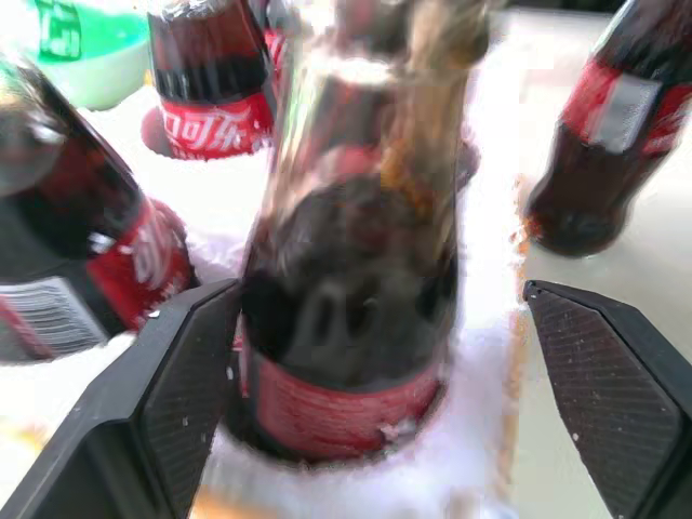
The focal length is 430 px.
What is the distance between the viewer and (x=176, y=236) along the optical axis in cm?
14.3

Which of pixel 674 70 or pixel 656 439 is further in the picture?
pixel 674 70

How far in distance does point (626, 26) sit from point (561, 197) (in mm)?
92

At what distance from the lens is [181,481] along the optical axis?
6.8 centimetres

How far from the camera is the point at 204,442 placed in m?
0.08

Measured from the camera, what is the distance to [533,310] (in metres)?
0.10

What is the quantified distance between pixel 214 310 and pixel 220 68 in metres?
0.12

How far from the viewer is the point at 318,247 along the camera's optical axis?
7.8 centimetres

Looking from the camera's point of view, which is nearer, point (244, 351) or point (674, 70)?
point (244, 351)

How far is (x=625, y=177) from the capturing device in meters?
0.23

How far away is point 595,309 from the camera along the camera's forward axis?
0.08m

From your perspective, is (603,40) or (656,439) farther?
(603,40)

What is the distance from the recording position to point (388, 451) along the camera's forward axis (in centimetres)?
9.5

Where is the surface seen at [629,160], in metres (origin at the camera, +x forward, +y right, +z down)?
(0.217, 0.146, -0.052)

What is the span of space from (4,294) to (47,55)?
1.149 feet

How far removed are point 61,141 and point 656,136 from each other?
0.811ft

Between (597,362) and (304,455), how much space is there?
2.51 inches

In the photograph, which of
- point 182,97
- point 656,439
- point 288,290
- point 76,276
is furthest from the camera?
point 182,97

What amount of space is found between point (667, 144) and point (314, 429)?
227 millimetres

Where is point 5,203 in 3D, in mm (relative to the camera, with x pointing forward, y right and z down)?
(97, -78, -13)

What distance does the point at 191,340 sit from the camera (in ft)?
0.24

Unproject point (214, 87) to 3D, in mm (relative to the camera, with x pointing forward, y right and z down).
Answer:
(165, -51, -68)

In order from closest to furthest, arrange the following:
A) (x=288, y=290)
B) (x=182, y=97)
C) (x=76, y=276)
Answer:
(x=288, y=290)
(x=76, y=276)
(x=182, y=97)
